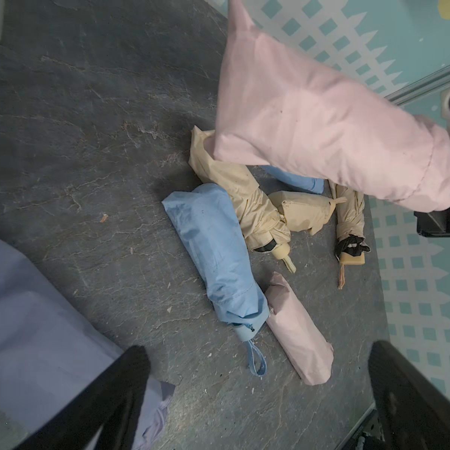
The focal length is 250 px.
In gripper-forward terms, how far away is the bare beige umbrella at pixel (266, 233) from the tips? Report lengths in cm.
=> 22.7 cm
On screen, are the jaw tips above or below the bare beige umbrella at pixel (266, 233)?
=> below
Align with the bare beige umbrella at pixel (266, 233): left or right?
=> right
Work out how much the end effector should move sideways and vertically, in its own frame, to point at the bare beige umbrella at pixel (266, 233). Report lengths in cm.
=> right 1.4 cm, down 7.8 cm
